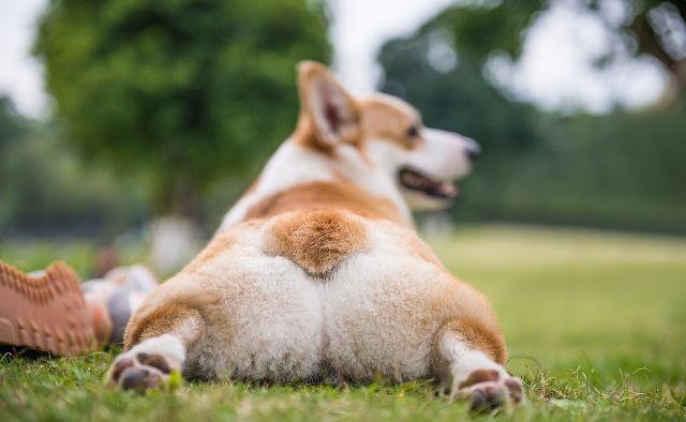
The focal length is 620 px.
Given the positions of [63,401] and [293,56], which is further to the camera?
[293,56]

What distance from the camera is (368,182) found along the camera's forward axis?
342cm

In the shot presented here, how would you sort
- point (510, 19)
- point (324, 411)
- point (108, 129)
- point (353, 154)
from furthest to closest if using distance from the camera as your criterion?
1. point (108, 129)
2. point (510, 19)
3. point (353, 154)
4. point (324, 411)

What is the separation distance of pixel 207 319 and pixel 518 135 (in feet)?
94.0

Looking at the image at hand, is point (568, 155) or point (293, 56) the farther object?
point (568, 155)

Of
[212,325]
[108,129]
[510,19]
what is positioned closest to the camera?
[212,325]

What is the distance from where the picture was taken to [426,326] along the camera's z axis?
175 centimetres

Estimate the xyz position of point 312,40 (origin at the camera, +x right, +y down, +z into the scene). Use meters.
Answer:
(-0.62, -3.50, 12.60)

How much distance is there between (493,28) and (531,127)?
2084 centimetres

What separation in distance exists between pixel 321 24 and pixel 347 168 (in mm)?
10208

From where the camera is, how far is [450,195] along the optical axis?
397cm

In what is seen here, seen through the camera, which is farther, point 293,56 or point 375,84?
point 375,84

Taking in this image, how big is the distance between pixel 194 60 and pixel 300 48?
85.0 inches

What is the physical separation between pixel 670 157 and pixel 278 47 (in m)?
25.4

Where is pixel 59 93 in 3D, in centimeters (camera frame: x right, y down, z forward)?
(-576, -238, 1252)

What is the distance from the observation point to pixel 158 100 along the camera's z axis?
1131 cm

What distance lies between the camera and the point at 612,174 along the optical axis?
31.2m

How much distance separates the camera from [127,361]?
4.98 feet

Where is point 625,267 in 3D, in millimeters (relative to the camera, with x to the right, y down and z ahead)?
(6713, 1338, 14648)

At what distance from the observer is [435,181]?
13.0 ft

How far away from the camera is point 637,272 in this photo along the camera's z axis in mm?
14008

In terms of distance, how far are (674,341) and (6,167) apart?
993 inches

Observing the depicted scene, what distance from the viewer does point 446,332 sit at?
5.66 ft
